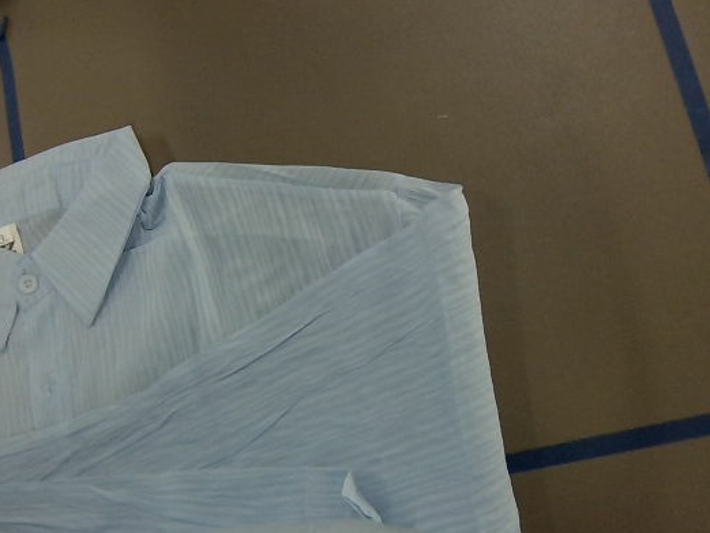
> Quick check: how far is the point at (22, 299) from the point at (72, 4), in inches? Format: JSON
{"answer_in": 7.9}
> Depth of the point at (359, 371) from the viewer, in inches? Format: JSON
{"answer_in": 13.4}
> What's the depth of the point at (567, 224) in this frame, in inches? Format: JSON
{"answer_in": 12.8}
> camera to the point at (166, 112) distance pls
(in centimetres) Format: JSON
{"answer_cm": 39.5}
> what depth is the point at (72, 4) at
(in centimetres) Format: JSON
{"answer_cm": 42.4}
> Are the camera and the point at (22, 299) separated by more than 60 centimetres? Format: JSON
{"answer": false}
